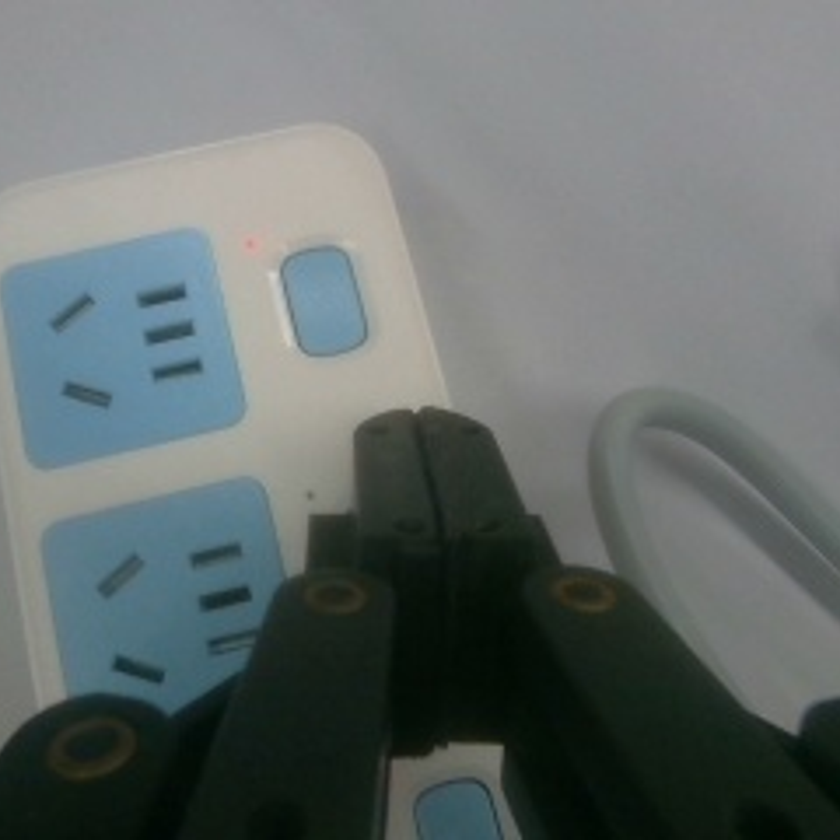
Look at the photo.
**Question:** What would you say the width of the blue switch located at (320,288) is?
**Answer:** Around 1.1 cm.

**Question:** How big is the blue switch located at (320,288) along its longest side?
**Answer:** Around 1.8 cm.

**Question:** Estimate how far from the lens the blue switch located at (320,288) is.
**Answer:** Around 12.3 cm.

